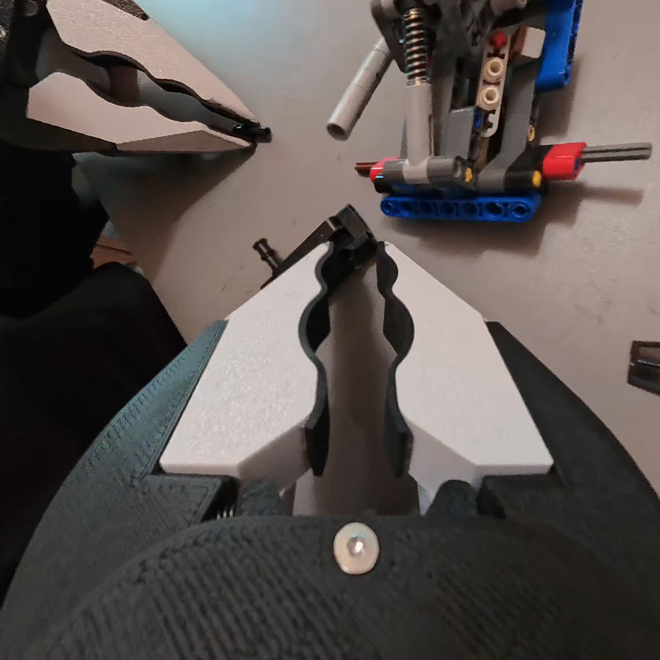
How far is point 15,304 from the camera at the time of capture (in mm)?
317

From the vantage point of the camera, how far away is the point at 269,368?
0.084 meters

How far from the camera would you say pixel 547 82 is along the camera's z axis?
0.334 ft

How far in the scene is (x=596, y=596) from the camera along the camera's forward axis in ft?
0.158

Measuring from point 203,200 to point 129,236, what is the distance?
70mm

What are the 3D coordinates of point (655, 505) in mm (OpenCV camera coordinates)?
(50, 26, 59)

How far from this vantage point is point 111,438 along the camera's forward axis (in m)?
0.073

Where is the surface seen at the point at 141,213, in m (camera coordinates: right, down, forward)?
(-0.122, -0.079, 0.252)

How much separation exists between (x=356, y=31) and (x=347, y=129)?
0.101 meters

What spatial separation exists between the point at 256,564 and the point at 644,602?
0.049 metres

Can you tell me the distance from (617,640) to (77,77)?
25.1cm

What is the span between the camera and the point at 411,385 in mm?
78

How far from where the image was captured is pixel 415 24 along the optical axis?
0.088 metres

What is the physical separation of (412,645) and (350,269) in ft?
0.414

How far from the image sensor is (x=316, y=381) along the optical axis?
0.080 m

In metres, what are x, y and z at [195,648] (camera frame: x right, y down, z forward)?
(-0.014, 0.033, 0.048)

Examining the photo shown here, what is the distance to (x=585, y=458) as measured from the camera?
0.213 ft

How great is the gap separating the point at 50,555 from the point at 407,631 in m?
0.048
